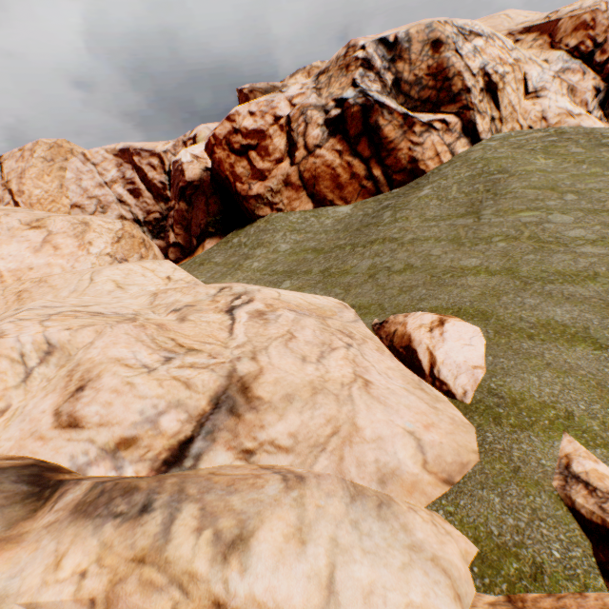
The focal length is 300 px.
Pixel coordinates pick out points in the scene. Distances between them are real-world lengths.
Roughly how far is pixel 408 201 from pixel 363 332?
15.6m

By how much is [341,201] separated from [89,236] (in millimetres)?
21085

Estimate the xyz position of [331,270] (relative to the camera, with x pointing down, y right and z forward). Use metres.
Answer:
(-1.89, 1.52, 17.08)

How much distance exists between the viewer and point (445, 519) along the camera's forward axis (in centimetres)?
498

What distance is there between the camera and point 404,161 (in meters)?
27.1

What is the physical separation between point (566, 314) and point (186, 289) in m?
12.5

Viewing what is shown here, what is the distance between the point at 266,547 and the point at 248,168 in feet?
109

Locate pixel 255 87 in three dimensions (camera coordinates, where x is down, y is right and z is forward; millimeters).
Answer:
(-33427, -7534, 46812)

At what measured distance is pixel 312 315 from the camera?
10469 millimetres

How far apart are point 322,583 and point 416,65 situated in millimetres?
35843

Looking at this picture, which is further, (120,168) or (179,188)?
(120,168)

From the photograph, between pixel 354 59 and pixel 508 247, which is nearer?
pixel 508 247

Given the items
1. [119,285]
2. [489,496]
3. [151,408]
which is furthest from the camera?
[119,285]

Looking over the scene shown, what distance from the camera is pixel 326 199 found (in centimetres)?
2933

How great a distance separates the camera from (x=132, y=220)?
170 feet

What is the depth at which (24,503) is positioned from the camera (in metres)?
4.60

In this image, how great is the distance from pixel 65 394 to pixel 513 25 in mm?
61306

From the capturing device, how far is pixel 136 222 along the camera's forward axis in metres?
51.5

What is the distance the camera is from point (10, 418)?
6477 millimetres

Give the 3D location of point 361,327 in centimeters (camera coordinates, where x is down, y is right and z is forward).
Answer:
(83, 201, 1080)

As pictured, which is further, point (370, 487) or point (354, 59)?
point (354, 59)

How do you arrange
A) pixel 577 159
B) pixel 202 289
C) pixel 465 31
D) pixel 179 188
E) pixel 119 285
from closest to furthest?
pixel 202 289, pixel 119 285, pixel 577 159, pixel 465 31, pixel 179 188

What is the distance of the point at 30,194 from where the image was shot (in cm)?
5088
